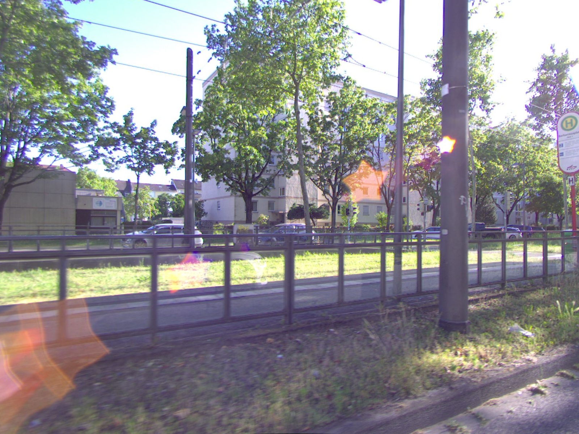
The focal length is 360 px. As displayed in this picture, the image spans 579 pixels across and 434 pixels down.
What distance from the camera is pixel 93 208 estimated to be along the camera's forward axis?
112ft

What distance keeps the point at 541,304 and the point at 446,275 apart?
2.19 metres

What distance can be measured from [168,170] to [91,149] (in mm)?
6338

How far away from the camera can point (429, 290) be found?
5.36 metres

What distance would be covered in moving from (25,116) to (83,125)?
3.27 m

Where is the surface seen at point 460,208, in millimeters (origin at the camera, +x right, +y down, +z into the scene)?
(2007, -95, 4139)

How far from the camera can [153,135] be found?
2865 cm

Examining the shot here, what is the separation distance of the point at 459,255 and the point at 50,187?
36418 millimetres

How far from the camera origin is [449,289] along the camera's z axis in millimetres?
4089

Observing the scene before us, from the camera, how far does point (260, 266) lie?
401 inches

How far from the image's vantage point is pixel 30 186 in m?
31.3

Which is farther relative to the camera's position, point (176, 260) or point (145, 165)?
point (145, 165)

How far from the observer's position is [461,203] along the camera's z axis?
13.6ft

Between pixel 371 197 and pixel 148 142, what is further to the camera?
pixel 371 197

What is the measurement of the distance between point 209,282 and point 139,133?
846 inches

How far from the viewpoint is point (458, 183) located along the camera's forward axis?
13.6 ft

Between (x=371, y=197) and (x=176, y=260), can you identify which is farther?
(x=371, y=197)

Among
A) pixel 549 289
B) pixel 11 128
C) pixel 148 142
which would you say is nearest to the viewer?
pixel 549 289

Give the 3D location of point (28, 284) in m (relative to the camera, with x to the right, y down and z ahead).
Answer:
(-5.29, 1.33, 7.31)

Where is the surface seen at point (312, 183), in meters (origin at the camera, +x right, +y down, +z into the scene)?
(2.97, -4.07, 45.50)

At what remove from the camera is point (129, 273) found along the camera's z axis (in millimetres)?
9043

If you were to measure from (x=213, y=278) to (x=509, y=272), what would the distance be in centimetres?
649

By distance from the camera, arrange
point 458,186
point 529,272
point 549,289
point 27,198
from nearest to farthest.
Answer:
point 458,186
point 549,289
point 529,272
point 27,198
